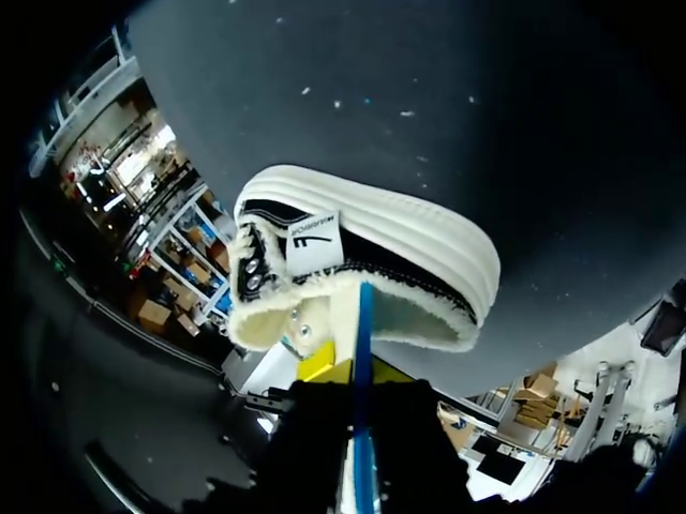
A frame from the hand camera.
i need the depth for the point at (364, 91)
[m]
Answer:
about 0.077 m
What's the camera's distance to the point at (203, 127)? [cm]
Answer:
about 19.5 cm
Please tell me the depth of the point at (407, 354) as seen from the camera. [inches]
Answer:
about 18.1 in
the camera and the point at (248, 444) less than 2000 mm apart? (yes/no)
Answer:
no
